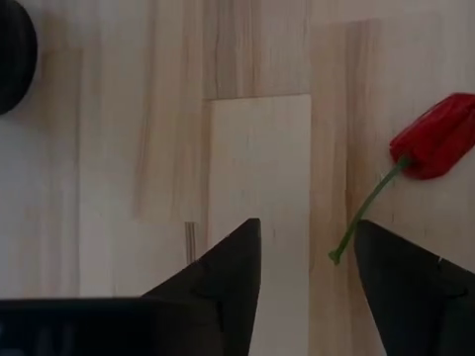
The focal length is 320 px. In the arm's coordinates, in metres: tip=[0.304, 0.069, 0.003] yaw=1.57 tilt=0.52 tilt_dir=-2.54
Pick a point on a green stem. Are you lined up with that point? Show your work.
Green stem: at (370, 200)
Going straight down, the gripper lands at: (316, 233)
Error right in the picture ≈ 0.020 m
Error up in the picture ≈ 0.013 m
Picture right, in the arm's axes = (cos(yaw), sin(yaw)) = (cos(1.57), sin(1.57)) = (0.001, 1.000)
Picture up, in the arm's axes = (-sin(yaw), cos(yaw)) = (-1.000, 0.001)
Move = error right · picture right + error up · picture up = 0.020 · (0.001, 1.000) + 0.013 · (-1.000, 0.001) = (-0.013, 0.020) m
Target = tip + move = (0.304, 0.069) + (-0.013, 0.020) = (0.291, 0.089) m
Length of the move = √((-0.013)² + 0.020²) = 0.024 m
Lined up (within 0.02 m)? 0.024 ≥ 0.02, so no
